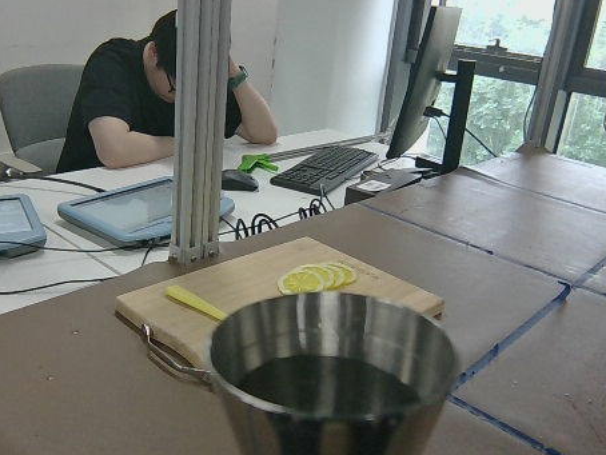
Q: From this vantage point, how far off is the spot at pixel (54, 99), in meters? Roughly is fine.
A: 1.99m or so.
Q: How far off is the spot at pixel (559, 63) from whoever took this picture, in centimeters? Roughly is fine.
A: The spot at pixel (559, 63) sits about 167cm away.
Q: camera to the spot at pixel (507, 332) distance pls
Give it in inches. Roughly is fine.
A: 30in from the camera.
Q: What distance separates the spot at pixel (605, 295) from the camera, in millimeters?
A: I'd estimate 899mm.
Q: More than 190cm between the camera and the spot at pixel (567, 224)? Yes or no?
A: no
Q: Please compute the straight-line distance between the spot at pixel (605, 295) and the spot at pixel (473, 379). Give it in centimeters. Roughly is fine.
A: Close to 35cm.
